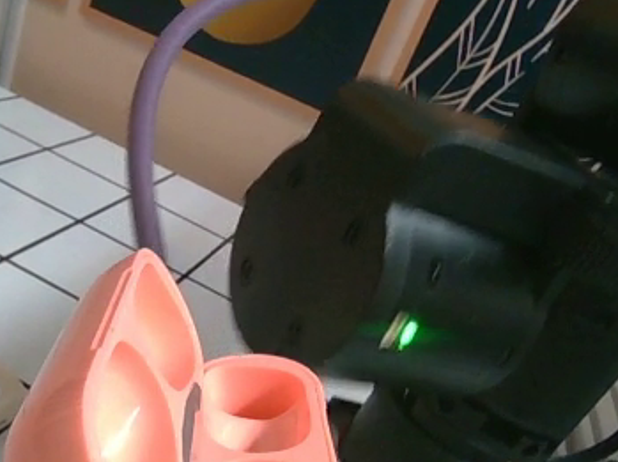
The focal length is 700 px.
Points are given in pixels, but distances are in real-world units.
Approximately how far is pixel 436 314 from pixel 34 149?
1.916 ft

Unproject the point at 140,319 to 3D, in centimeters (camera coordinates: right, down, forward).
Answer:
(-2.3, 1.2, 9.4)

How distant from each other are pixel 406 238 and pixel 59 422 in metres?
0.098

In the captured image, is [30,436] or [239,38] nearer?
[30,436]

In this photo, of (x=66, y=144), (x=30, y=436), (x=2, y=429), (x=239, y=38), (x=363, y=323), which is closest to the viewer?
(x=30, y=436)

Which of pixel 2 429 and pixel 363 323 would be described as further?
pixel 2 429

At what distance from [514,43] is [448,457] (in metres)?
0.568

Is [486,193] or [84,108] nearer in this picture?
[486,193]

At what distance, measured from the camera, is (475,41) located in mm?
711

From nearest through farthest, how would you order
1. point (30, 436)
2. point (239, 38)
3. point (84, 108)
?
point (30, 436) → point (239, 38) → point (84, 108)

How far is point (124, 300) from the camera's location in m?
0.087

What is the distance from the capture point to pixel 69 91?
2.691ft

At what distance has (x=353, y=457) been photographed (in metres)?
0.232

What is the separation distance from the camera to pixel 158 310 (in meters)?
0.100

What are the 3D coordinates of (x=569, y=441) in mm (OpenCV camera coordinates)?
(210, 171, 573)

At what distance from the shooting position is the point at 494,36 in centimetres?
70.5

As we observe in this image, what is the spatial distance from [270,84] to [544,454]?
1.981 ft

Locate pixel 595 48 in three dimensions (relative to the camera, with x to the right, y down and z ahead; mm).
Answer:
(77, -49, 205)

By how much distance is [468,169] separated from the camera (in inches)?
5.94

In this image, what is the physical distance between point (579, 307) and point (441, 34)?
1.850 feet

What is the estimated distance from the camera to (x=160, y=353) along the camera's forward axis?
0.315 ft

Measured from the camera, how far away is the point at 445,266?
155mm
